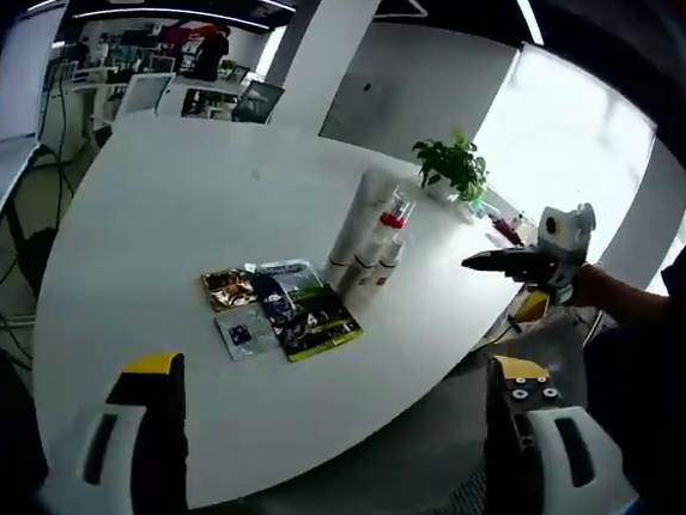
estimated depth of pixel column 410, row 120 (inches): 106.0
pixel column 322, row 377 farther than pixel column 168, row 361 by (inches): 7.3
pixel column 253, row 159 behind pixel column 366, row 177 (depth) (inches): 14.0
